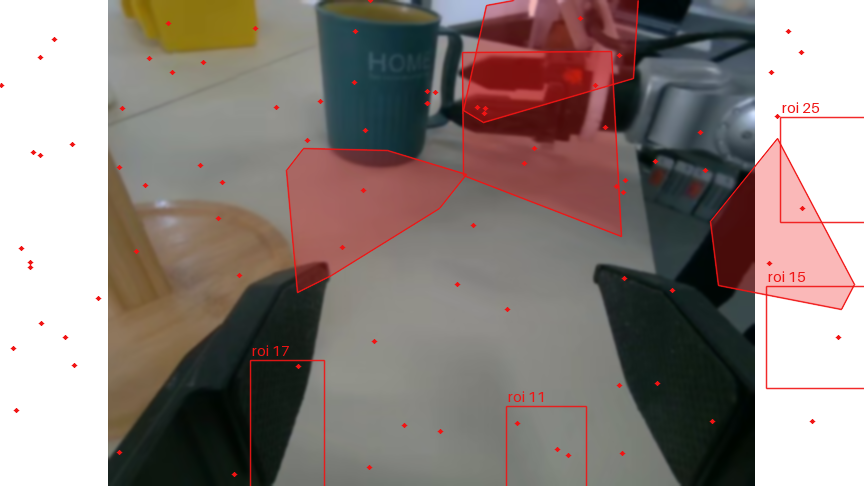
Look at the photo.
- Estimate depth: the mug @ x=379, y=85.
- Approximately 0.244 m
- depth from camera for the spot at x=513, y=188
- Approximately 0.288 m
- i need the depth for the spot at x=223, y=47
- Approximately 0.450 m
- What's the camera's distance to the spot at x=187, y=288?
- Approximately 0.175 m
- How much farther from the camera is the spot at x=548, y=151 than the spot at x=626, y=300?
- Approximately 0.254 m
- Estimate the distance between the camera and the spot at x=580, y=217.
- Approximately 0.271 m
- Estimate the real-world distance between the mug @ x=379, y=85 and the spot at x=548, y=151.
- Approximately 0.166 m
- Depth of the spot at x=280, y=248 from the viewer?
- Approximately 0.198 m
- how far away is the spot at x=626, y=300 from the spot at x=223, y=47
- Approximately 0.516 m
